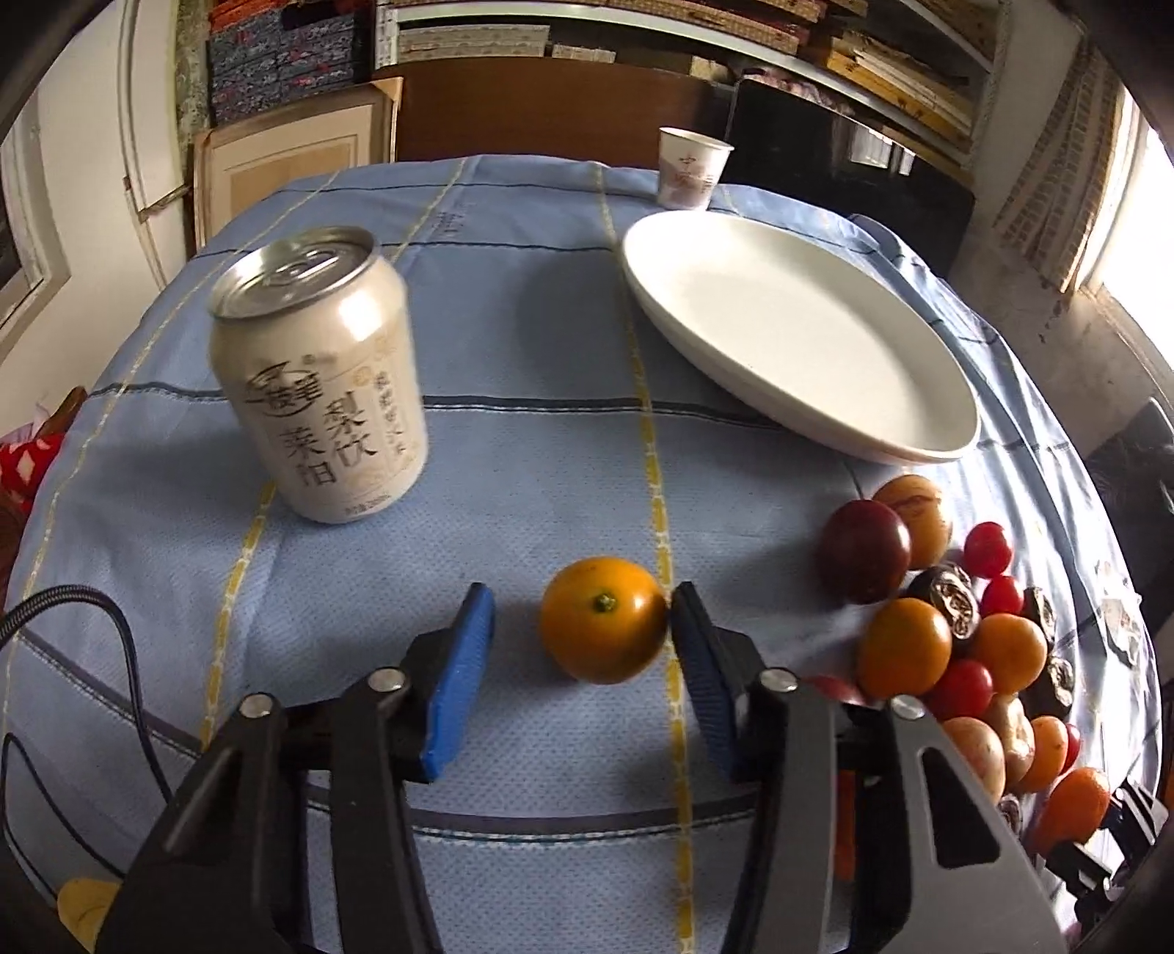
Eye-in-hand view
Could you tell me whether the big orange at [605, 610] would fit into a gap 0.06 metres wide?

yep

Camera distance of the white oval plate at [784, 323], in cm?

~26.6 centimetres

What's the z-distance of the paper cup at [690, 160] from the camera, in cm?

~33.8 centimetres

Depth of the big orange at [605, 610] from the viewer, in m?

~0.111 metres

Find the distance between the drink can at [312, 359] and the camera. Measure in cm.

~9.5 centimetres

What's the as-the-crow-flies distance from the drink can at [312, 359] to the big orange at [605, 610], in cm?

~9.7 centimetres

